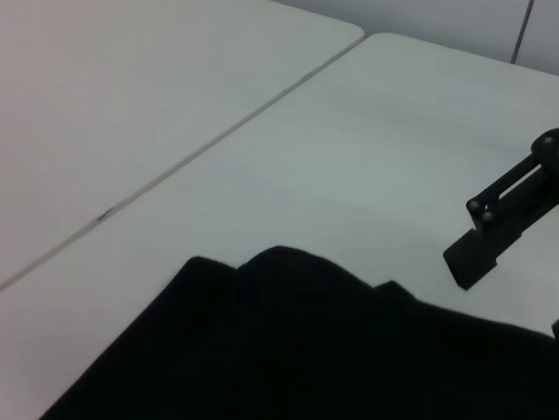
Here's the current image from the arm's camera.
Question: From the surface at <281, 286>, how far is the surface at <459, 190>? Use a full sentence.
Answer: The Euclidean distance from the surface at <281, 286> to the surface at <459, 190> measures 0.200 metres.

Question: From the surface at <488, 94>, how far is the surface at <346, 330>? Use a full sentence.
Answer: The Euclidean distance from the surface at <488, 94> to the surface at <346, 330> measures 0.403 metres.

Question: From the surface at <431, 412>, how far is the surface at <75, 19>? Use a full sentence.
Answer: The Euclidean distance from the surface at <431, 412> to the surface at <75, 19> measures 0.559 metres.

Question: For this image, determine the depth of the surface at <75, 19>. Use a full sentence.
Answer: Looking through the camera, the surface at <75, 19> is about 0.694 metres away.

Question: What's the distance from my viewpoint to the surface at <459, 190>? Use a full sentence.
Answer: The surface at <459, 190> lies at roughly 0.502 metres from the camera.

Question: What's the additional depth of the surface at <259, 64> compared with the surface at <431, 412>? Use a full sentence.
Answer: Compared with the surface at <431, 412>, the surface at <259, 64> is farther from the lens by 0.346 metres.

Question: Tell me the distance from the viewpoint to the surface at <346, 330>. Use a full sentence.
Answer: The surface at <346, 330> is at a depth of 0.344 metres.

